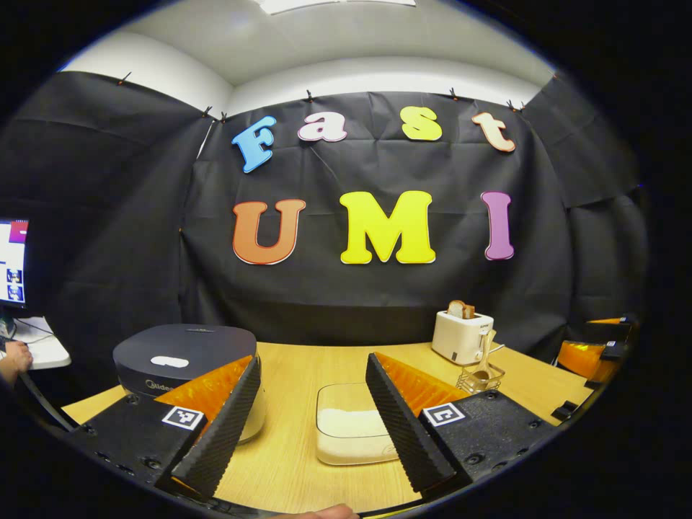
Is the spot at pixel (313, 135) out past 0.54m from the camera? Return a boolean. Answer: true
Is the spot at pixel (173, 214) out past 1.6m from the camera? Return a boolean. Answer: false
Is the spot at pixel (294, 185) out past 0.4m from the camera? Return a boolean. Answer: true
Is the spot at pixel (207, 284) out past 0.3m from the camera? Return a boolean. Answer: true
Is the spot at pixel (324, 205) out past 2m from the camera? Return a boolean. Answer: false
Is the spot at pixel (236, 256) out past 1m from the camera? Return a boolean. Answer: false
